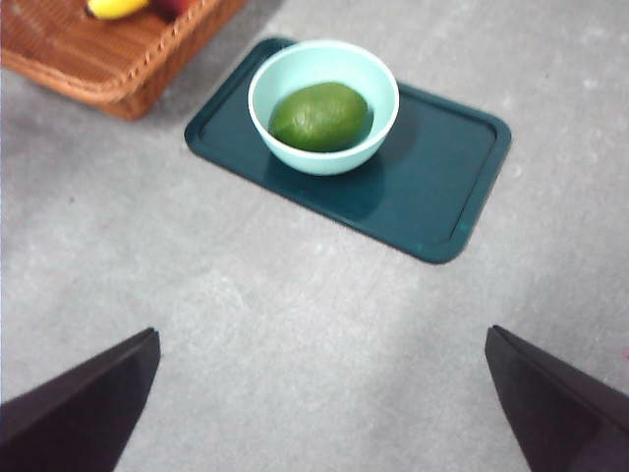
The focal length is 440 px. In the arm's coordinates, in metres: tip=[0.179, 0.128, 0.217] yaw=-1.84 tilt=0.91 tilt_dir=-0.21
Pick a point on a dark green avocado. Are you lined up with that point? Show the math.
Dark green avocado: pixel (319, 117)
Where the gripper would land, going straight down: (342, 435)
Gap right in the image ≈ -0.013 m
Gap up in the image ≈ 0.223 m
Image right, in the arm's axes = (cos(yaw), sin(yaw)) = (cos(-1.84), sin(-1.84)) = (-0.266, -0.964)
Image up, in the arm's axes = (-sin(yaw), cos(yaw)) = (0.964, -0.266)
Move = gap right × image right + gap up × image up = -0.013 × (-0.266, -0.964) + 0.223 × (0.964, -0.266) = (0.218, -0.047) m
Target = tip + move = (0.179, 0.128) + (0.218, -0.047) = (0.397, 0.081) m
Distance to move = √(0.218² + (-0.047)²) = 0.223 m
Lined up (within 0.02 m)? 0.223 ≥ 0.02, so no
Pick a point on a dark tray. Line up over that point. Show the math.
Dark tray: pixel (442, 188)
Where the gripper would land, going straight down: (342, 435)
Gap right in the image ≈ 0.090 m
Gap up in the image ≈ 0.194 m
Image right, in the arm's axes = (cos(yaw), sin(yaw)) = (cos(-1.84), sin(-1.84)) = (-0.266, -0.964)
Image up, in the arm's axes = (-sin(yaw), cos(yaw)) = (0.964, -0.266)
Move = gap right × image right + gap up × image up = 0.090 × (-0.266, -0.964) + 0.194 × (0.964, -0.266) = (0.163, -0.138) m
Target = tip + move = (0.179, 0.128) + (0.163, -0.138) = (0.342, -0.010) m
Distance to move = √(0.163² + (-0.138)²) = 0.214 m
Lined up before the move (within 0.02 m)? 0.214 ≥ 0.02, so no
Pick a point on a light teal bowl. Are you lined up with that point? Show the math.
Light teal bowl: pixel (378, 83)
Where the gripper would land, going straight down: (342, 435)
Gap right in the image ≈ 0.036 m
Gap up in the image ≈ 0.263 m
Image right, in the arm's axes = (cos(yaw), sin(yaw)) = (cos(-1.84), sin(-1.84)) = (-0.266, -0.964)
Image up, in the arm's axes = (-sin(yaw), cos(yaw)) = (0.964, -0.266)
Move = gap right × image right + gap up × image up = 0.036 × (-0.266, -0.964) + 0.263 × (0.964, -0.266) = (0.244, -0.105) m
Target = tip + move = (0.179, 0.128) + (0.244, -0.105) = (0.423, 0.023) m
Distance to move = √(0.244² + (-0.105)²) = 0.266 m
Lined up (within 0.02 m)? 0.266 ≥ 0.02, so no
